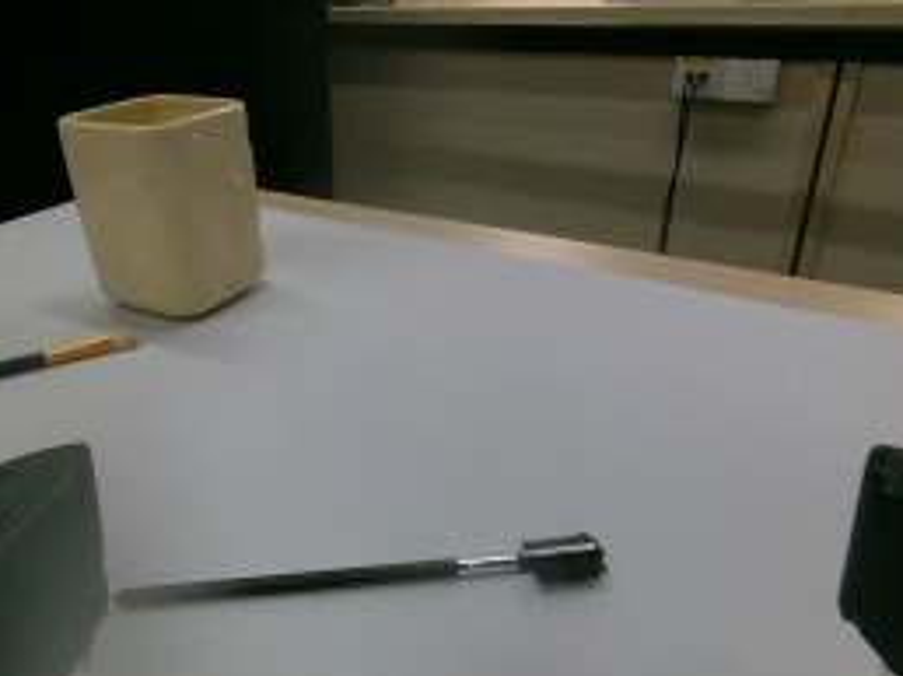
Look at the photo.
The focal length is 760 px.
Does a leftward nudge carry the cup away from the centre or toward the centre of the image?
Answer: Away from the centre.
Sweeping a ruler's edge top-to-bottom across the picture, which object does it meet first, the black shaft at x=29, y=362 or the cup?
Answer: The cup.
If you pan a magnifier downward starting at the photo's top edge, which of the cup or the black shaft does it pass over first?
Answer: The cup.
